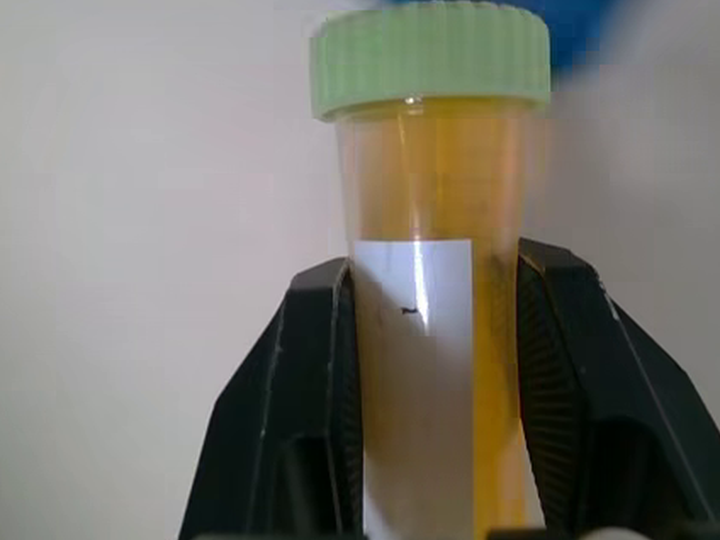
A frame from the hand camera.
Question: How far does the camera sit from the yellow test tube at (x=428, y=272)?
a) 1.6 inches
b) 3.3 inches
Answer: b

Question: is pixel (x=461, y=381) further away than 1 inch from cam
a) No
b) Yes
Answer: b

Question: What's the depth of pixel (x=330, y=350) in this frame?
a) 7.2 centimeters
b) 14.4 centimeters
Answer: a

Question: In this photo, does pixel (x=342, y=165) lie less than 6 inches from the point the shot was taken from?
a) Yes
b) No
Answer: a

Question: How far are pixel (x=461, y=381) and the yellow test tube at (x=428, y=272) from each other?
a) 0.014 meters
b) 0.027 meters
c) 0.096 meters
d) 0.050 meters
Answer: a

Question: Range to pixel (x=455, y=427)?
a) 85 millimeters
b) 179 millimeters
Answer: a

